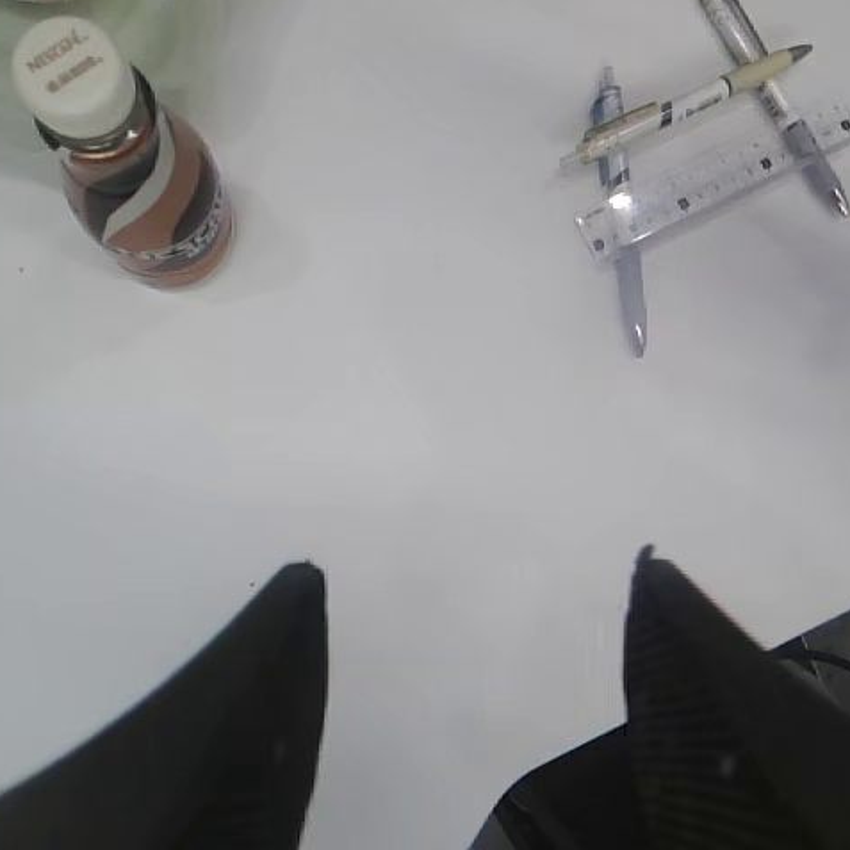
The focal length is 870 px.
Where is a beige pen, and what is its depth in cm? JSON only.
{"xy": [651, 118], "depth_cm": 43.4}
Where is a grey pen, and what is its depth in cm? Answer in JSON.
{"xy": [738, 22], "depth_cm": 45.9}
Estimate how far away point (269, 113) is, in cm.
43.0
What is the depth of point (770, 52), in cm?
46.9
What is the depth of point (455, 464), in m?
0.423
